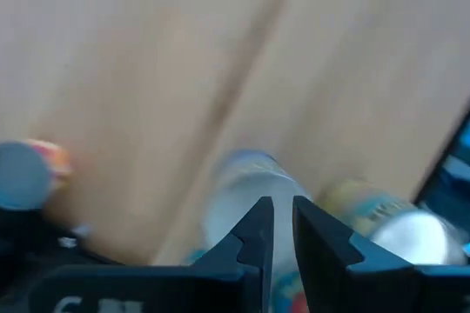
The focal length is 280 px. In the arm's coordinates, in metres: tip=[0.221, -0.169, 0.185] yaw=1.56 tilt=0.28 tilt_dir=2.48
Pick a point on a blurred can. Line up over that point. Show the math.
Blurred can: at (250, 193)
Going straight down, the gripper lands at: (254, 181)
Offset right in the picture ≈ -0.002 m
Offset up in the picture ≈ -0.007 m
Picture right, in the arm's axes = (cos(yaw), sin(yaw)) = (cos(1.56), sin(1.56)) = (0.011, 1.000)
Picture up, in the arm's axes = (-sin(yaw), cos(yaw)) = (-1.000, 0.011)
Move = offset right × picture right + offset up × picture up = -0.002 × (0.011, 1.000) + (-0.007) × (-1.000, 0.011) = (0.007, -0.002) m
New position = tip + move = (0.221, -0.169) + (0.007, -0.002) = (0.228, -0.171) m
Length of the move = √(0.007² + (-0.002)²) = 0.007 m
Lined up before moving (within 0.02 m)? 0.007 < 0.02, so yes
